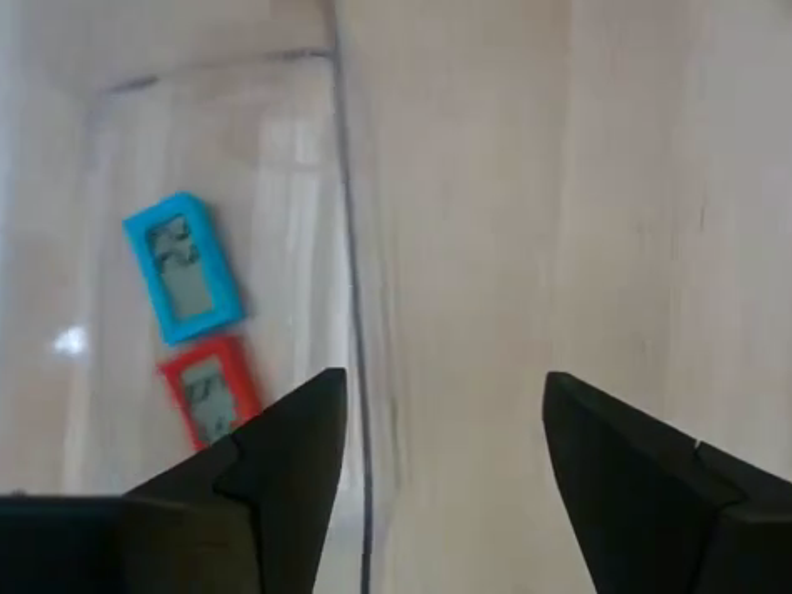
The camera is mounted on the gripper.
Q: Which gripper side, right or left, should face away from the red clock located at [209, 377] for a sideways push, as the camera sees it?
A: right
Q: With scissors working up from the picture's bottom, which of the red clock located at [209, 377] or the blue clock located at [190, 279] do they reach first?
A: the red clock
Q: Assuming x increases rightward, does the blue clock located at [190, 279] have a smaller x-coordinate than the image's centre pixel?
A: yes
